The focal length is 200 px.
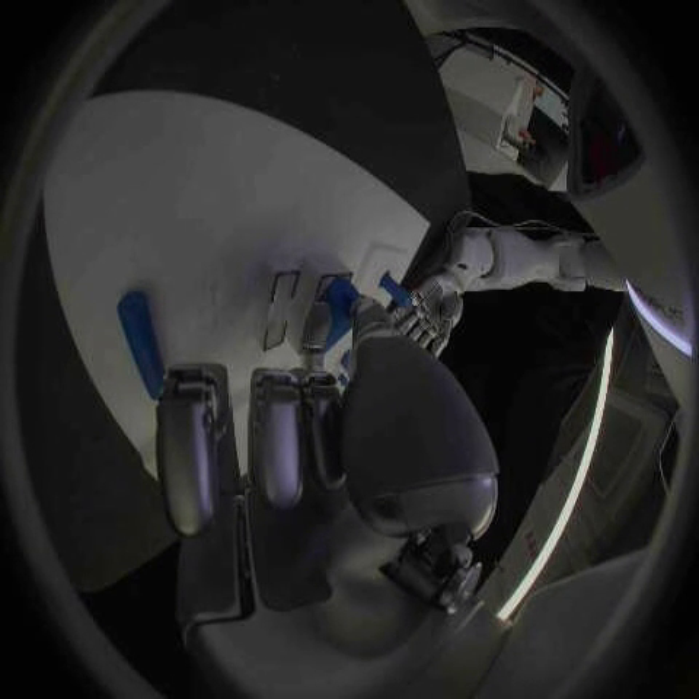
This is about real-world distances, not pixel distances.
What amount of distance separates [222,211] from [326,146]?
0.07 meters

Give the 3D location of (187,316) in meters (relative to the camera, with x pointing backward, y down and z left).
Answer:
(-0.094, -0.014, 0.094)

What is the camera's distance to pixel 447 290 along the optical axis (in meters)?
0.35

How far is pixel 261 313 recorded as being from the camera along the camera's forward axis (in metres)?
0.14

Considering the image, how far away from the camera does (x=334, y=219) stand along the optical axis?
144 millimetres

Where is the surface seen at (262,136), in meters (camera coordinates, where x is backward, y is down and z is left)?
(-0.071, -0.083, 0.041)

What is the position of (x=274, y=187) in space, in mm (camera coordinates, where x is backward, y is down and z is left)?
(-94, -73, 41)

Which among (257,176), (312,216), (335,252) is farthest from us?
(335,252)

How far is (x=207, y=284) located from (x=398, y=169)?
0.19 meters

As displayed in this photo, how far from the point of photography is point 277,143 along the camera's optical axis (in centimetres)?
7.9

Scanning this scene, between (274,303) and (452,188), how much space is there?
0.37 m

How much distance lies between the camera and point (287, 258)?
132 millimetres

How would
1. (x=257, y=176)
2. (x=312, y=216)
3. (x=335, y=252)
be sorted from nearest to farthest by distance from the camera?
(x=257, y=176) < (x=312, y=216) < (x=335, y=252)

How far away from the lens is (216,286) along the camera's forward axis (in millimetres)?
101

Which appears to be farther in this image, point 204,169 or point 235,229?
point 235,229

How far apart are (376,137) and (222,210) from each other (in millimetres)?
125

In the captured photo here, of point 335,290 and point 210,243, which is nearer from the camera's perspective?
point 210,243

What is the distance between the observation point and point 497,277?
34.8 centimetres

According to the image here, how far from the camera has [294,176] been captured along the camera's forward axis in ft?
0.32

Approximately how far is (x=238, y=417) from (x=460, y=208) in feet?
1.97

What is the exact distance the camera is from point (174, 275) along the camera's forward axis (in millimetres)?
76

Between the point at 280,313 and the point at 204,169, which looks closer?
the point at 204,169

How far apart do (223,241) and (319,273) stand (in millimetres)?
75
